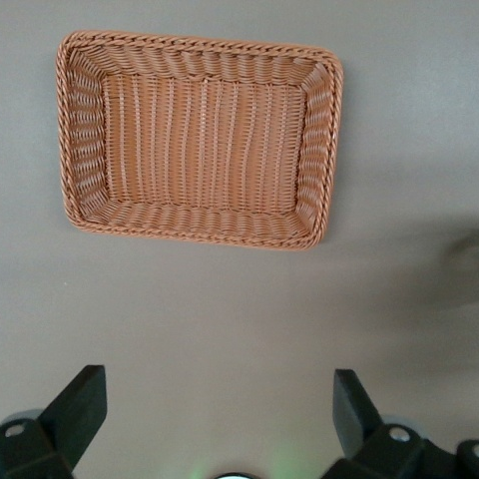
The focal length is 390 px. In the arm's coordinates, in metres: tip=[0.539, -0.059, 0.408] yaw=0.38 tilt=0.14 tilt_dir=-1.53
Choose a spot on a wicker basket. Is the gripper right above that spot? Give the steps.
Wicker basket: at (196, 139)
Spot straight below the gripper: (249, 229)
Gap right in the picture ~ -0.074 m
Gap up in the picture ~ 0.122 m
Picture right, in the arm's axes = (cos(yaw), sin(yaw)) = (cos(0.38), sin(0.38)) = (0.929, 0.371)
Picture up, in the arm's axes = (-sin(yaw), cos(yaw)) = (-0.371, 0.929)
Move = gap right * picture right + gap up * picture up = -0.074 * (0.929, 0.371) + 0.122 * (-0.371, 0.929) = (-0.114, 0.086) m
Goal = tip + move = (0.539, -0.059) + (-0.114, 0.086) = (0.425, 0.027) m
Distance to move = sqrt((-0.114)**2 + 0.086**2) = 0.143 m
Lined up (within 0.02 m)? 0.143 >= 0.02, so no
